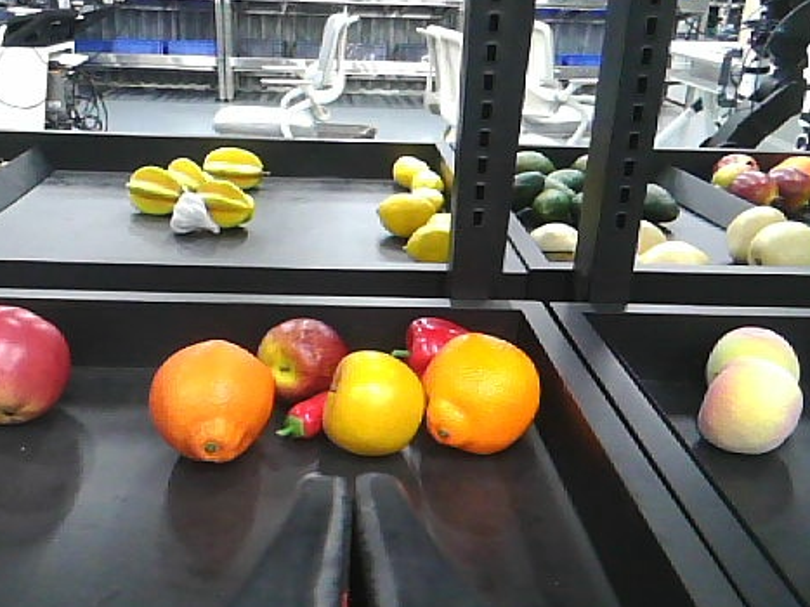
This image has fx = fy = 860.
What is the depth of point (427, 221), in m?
1.225
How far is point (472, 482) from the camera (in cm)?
66.3
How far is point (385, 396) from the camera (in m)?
0.660
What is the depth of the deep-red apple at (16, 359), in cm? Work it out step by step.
Real size ≈ 9.5 cm
Opposite edges: (10, 305), (24, 420)
Apparent size = √((24 - 10)² + (420 - 305)²) = 116 px
Distance from the camera = focal length × real size / apparent size = 860 × 9.5 / 116 = 70.4 cm
